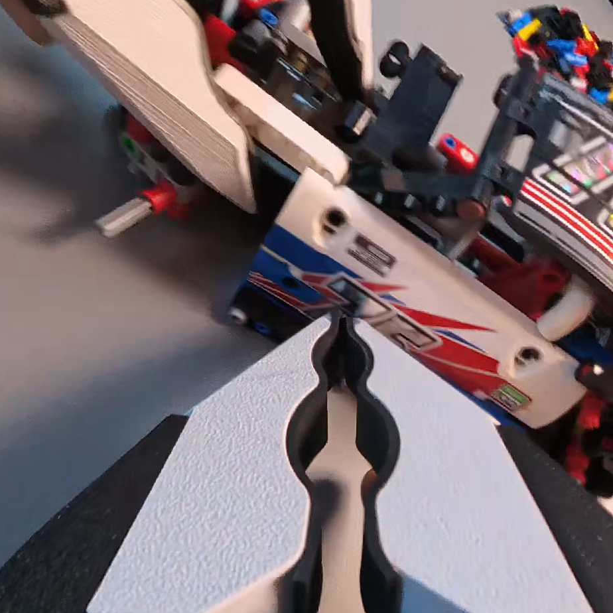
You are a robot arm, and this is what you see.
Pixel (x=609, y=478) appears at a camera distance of 6.3 in.
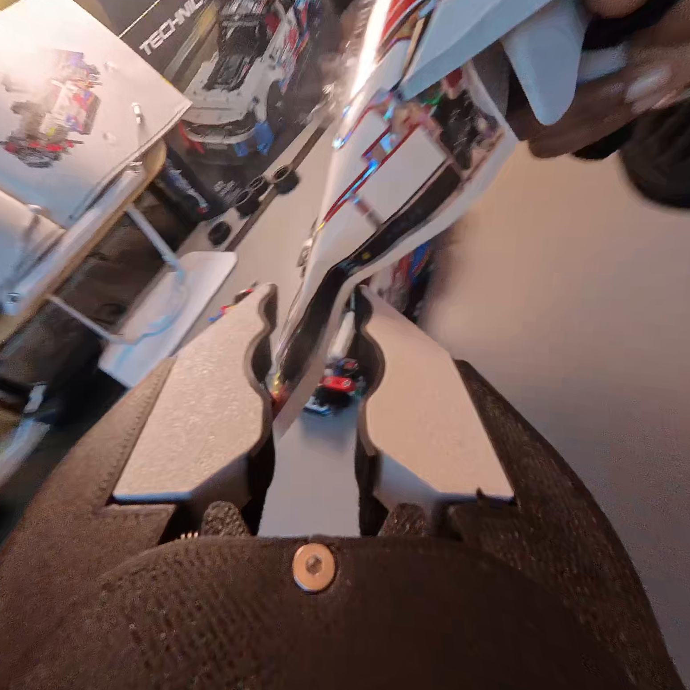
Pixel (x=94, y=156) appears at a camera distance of 14.3 in.
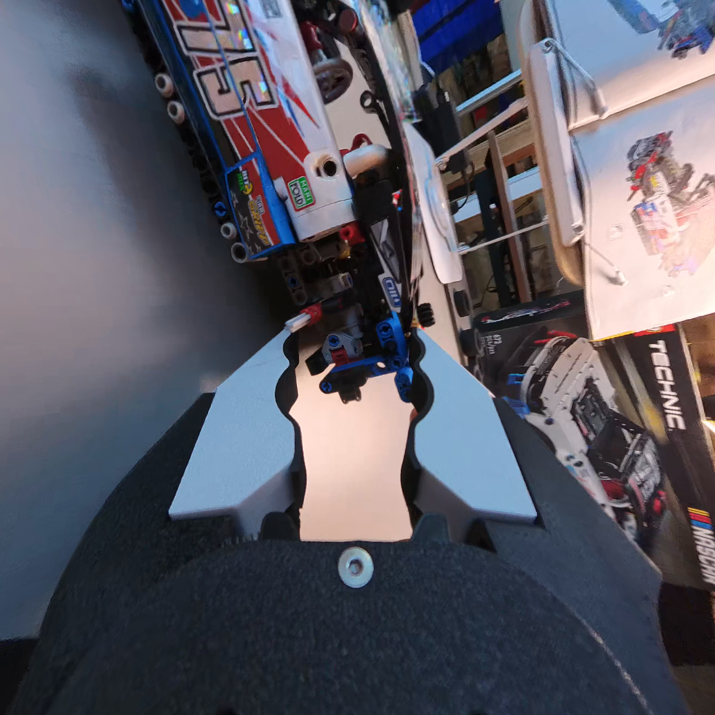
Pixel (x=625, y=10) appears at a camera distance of 11.7 in.
